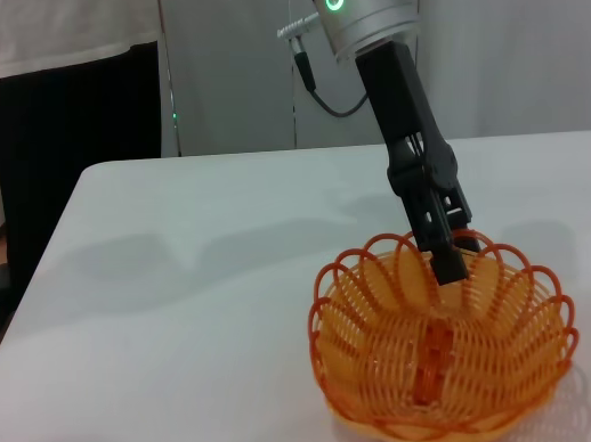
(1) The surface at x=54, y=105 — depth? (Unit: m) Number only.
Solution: 1.003
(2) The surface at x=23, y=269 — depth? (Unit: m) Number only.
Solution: 1.125
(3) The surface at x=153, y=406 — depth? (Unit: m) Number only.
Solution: 0.350
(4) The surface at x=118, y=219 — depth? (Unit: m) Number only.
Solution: 0.542
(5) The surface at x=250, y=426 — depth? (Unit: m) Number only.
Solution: 0.336
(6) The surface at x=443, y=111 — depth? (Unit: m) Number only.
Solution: 1.347
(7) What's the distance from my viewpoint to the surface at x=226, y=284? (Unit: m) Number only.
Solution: 0.454
